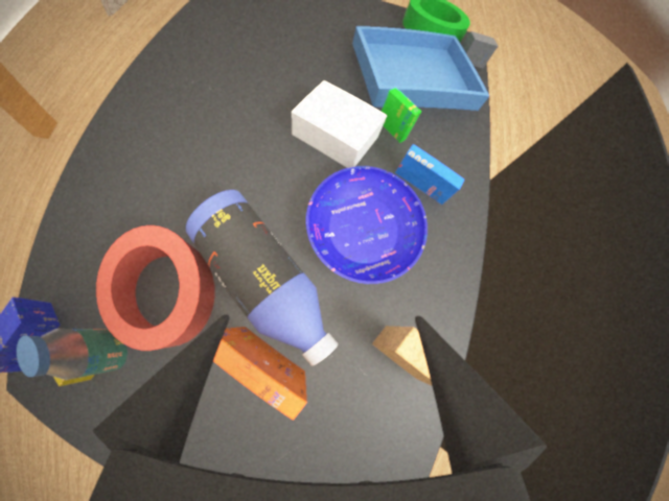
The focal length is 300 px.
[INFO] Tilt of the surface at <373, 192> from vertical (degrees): 52 degrees
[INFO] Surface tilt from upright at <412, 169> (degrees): 0 degrees
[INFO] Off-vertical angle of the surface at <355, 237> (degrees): 90 degrees
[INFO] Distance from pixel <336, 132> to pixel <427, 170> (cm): 10.1 centimeters
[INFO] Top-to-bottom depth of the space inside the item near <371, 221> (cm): 2.5 centimeters
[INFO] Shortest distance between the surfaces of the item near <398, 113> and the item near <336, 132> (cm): 1.8 centimeters
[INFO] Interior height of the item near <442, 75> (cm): 3.0 centimeters
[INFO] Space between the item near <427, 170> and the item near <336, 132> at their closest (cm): 4.1 centimeters
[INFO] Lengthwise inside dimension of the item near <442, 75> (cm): 15.4 centimeters
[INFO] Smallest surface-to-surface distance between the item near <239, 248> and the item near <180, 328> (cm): 0.4 centimeters
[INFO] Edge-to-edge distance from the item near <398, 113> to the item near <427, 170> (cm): 3.0 centimeters
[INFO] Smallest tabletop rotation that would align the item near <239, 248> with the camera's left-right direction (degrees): 50 degrees
